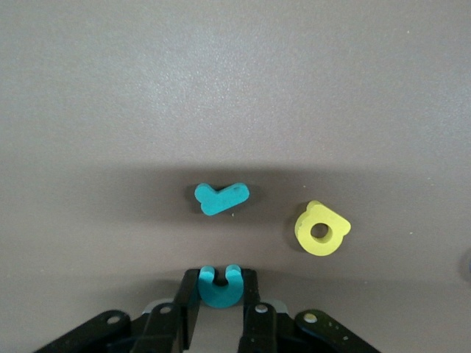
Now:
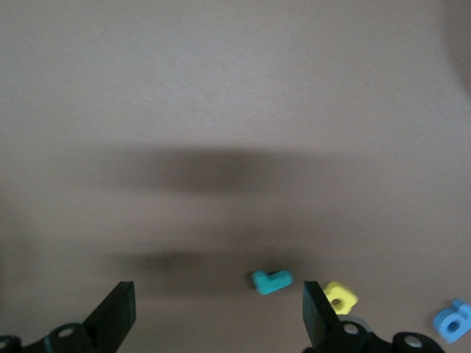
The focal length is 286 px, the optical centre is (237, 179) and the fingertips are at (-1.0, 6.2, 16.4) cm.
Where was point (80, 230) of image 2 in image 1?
out of view
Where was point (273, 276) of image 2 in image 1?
[222, 190]
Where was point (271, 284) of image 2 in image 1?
[218, 199]
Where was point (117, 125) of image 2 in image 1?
out of view
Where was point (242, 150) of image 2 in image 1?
out of view
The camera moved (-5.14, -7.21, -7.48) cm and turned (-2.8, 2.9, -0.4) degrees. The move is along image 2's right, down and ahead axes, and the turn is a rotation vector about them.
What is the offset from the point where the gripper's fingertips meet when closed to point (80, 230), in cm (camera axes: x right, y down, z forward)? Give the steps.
Match in image 1: out of view, so can't triangulate
Depth ≈ 20.0 cm
Right of the camera = (x − centre x) × depth ÷ focal length = (80 − 237) × 20.0 ÷ 286 = -11.0 cm
Down from the camera = (y − centre y) × depth ÷ focal length = (230 − 179) × 20.0 ÷ 286 = 3.6 cm
Offset = (right, down, depth) − fingertips = (-11.0, 3.6, 20.0) − (-1.0, 6.2, 16.4) = (-10.0, -2.6, 3.6) cm
If I closed now, would that point be between the fingertips? no
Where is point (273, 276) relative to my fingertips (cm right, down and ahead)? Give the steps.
Match in image 1: (222, 190)
Lens distortion: small
With the camera's turn undone = (222, 190) rotated by (2.8, -2.9, 0.4) degrees = (207, 176)
Shift in y = 176 − 276 = -100 px
Pixels from centre = 176 − 179 = -3 px
Depth = (focal length × move down − pixels from centre × move ahead) ÷ shift = (286 × (-7.21) − (-3) × (-7.48)) ÷ (-100) = (-2062.06 − 22.44) ÷ (-100) = -2084.5 ÷ (-100) = 20.8 cm
Right of the camera = (x − centre x) × depth ÷ focal length = (273 − 237) × 20.8 ÷ 286 = 2.6 cm
Down from the camera = (y − centre y) × depth ÷ focal length = (276 − 179) × 20.8 ÷ 286 = 7.1 cm
Offset = (right, down, depth) − fingertips = (2.6, 7.1, 20.8) − (-1.0, 6.2, 16.4) = (3.6, 0.9, 4.4) cm
If I closed now, would that point be between the fingertips? no
